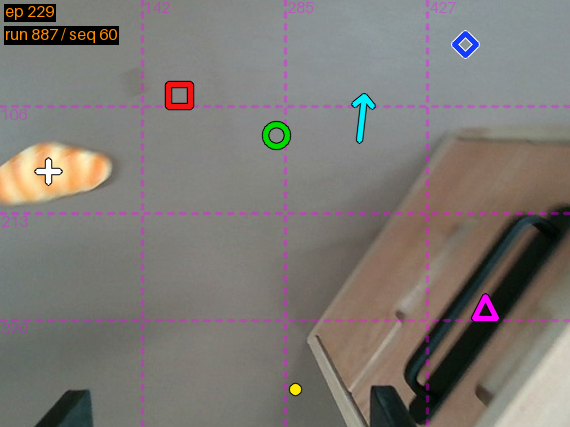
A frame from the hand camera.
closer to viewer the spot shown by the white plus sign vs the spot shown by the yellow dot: the spot shown by the white plus sign
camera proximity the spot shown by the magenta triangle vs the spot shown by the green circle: the spot shown by the magenta triangle
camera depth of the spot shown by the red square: 551 mm
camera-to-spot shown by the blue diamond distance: 597 mm
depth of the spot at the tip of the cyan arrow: 588 mm
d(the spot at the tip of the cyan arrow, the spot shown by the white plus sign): 384 mm
